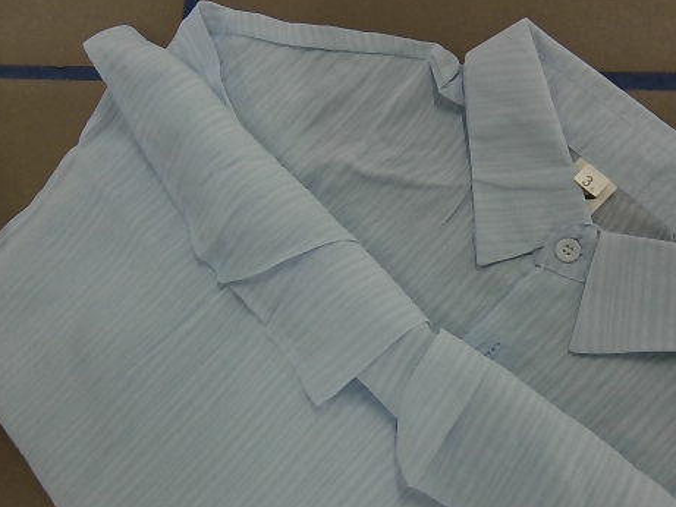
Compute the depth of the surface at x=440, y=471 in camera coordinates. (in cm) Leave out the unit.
33.5
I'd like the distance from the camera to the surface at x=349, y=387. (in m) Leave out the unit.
0.375
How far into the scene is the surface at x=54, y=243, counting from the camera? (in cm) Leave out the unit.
43.9
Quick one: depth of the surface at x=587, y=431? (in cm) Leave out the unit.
31.9
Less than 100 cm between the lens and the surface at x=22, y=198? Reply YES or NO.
YES
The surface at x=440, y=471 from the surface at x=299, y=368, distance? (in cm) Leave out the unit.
9.7
